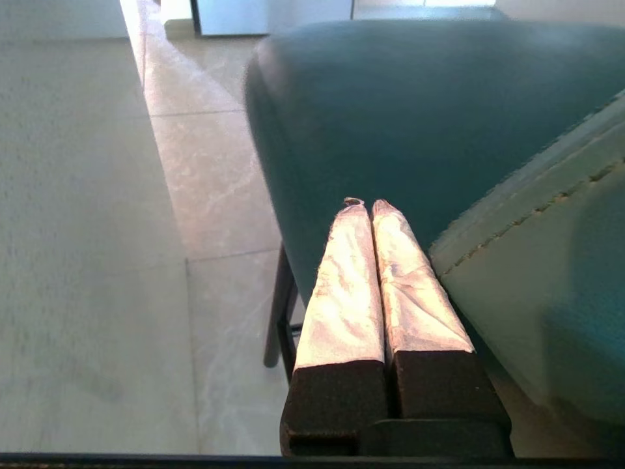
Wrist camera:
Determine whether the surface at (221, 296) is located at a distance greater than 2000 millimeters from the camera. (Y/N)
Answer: N
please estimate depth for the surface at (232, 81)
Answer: 151 centimeters
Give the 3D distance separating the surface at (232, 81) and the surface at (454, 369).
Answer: 157 centimeters
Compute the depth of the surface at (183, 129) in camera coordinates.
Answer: 129 centimeters
